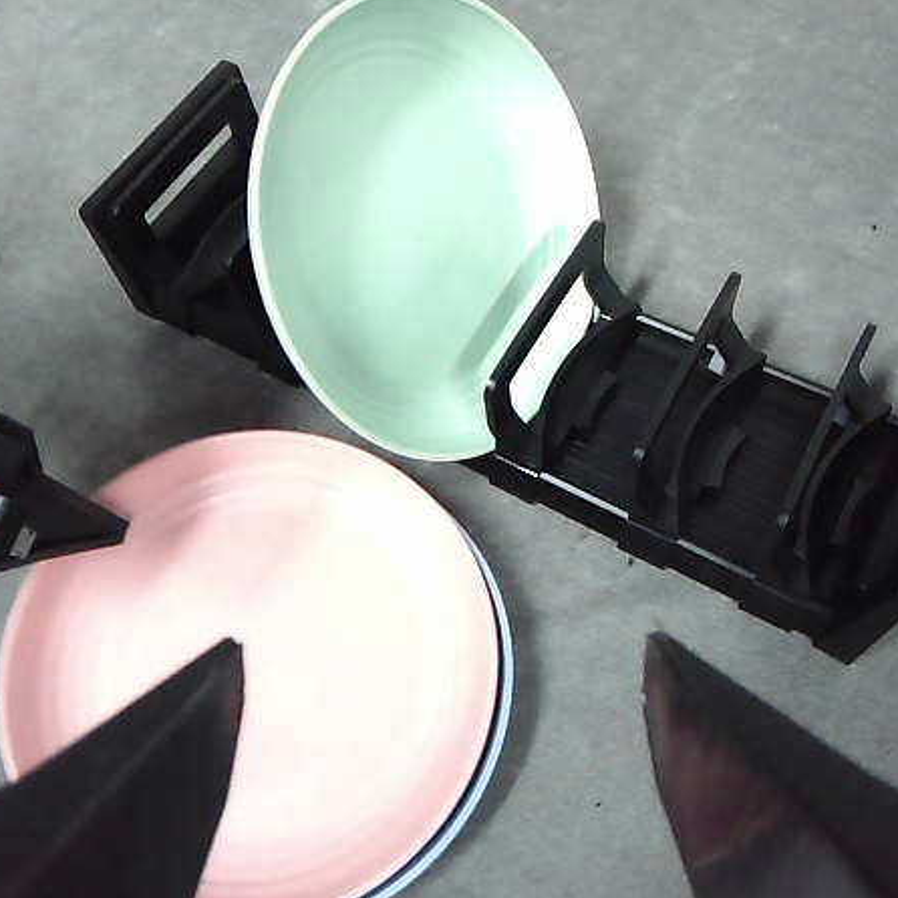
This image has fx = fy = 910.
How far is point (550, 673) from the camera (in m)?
0.397
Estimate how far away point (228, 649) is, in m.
0.119
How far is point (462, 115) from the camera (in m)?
0.421
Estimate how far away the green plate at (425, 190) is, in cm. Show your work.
True span ≈ 18.6 cm
Edge pixels: (322, 398), (497, 15)
Apparent span = sqrt((497 - 322)^2 + (398 - 15)^2) = 421 px
Depth = focal length * true span / apparent span = 910 * 18.6 / 421 = 40.2 cm
